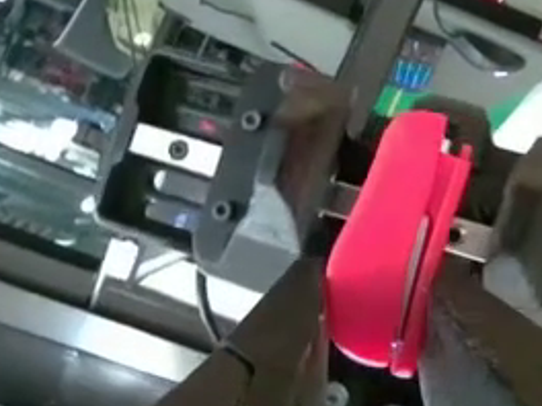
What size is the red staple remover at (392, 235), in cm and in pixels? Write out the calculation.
Real size ≈ 4.1 cm
Opposite edges: (359, 361), (426, 111)
Apparent size = sqrt((426 - 359)^2 + (361 - 111)^2) = 259 px
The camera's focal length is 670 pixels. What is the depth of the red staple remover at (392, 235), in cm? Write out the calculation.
Depth = focal length * real size / apparent size = 670 * 4.1 / 259 = 10.6 cm
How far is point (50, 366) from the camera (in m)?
3.079
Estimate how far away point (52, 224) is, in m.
3.508
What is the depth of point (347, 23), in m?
1.073
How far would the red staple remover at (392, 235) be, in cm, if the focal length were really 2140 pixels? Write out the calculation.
Depth = focal length * real size / apparent size = 2140 * 4.1 / 259 = 33.9 cm
